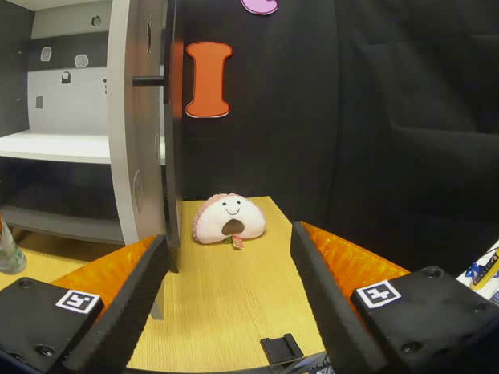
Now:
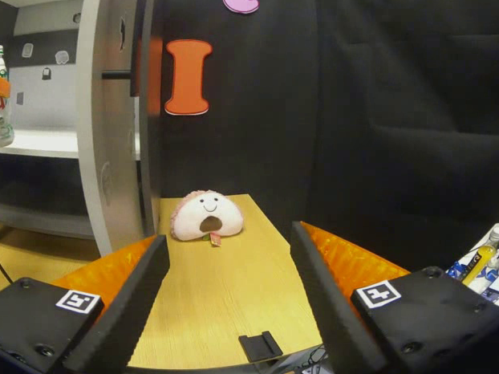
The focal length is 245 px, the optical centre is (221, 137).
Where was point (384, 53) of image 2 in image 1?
[403, 54]
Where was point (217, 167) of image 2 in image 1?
[239, 170]
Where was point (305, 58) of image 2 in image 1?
[325, 60]
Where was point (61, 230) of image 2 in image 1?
[86, 235]
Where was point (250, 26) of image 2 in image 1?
[269, 27]
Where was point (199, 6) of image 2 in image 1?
[217, 8]
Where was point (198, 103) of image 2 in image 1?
[219, 105]
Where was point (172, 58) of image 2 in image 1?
[192, 61]
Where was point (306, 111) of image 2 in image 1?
[327, 113]
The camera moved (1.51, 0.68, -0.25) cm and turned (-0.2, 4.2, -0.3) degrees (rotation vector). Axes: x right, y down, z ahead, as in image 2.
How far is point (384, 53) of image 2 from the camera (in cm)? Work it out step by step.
In image 1: (403, 54)
Lens distortion: too large to triangulate
Depth ~ 58.9 cm
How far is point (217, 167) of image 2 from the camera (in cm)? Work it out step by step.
In image 1: (239, 170)
Lens distortion: small
With the camera's turn undone = (239, 170) rotated by (0.2, -4.2, 0.3) degrees = (221, 169)
Disparity in x = 221 - 217 = 4 px, too small to triangulate
Depth ~ 87.7 cm
